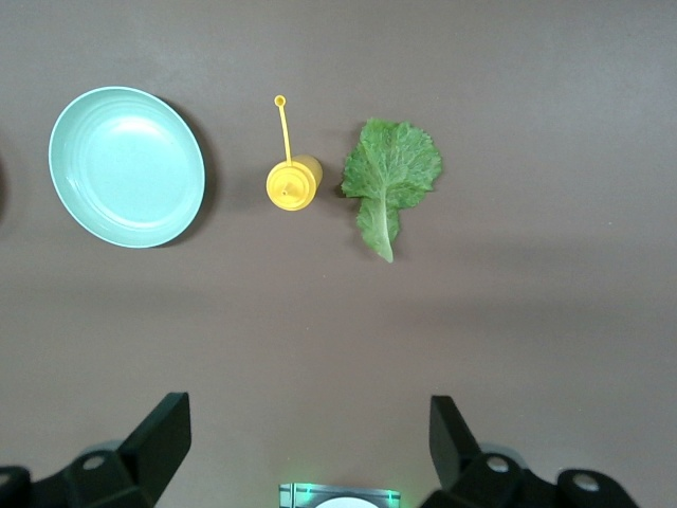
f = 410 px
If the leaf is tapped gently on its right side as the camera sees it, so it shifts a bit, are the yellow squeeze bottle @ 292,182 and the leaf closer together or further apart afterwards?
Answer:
closer together
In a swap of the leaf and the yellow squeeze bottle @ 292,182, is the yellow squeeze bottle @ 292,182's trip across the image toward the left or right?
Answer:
right
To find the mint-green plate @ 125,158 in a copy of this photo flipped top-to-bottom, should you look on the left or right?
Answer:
left
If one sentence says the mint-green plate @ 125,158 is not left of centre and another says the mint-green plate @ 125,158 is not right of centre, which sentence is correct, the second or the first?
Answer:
the second
